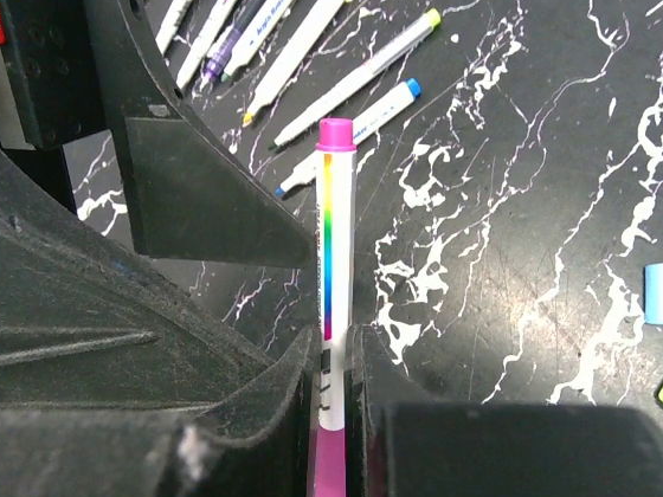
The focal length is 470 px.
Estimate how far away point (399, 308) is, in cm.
27.5
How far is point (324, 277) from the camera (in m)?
0.14
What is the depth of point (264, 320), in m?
0.30
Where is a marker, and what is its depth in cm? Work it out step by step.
Pixel: (427, 21)
Edge pixels: (274, 144), (438, 15)
Size in the image = sqrt((438 - 274)^2 + (144 - 15)^2) = 209 px
Actual size ≈ 12.9 cm
Depth = focal length * actual size / size in the image = 470 * 12.9 / 209 = 29.0 cm
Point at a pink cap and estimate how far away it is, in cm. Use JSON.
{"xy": [335, 131], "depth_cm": 11.9}
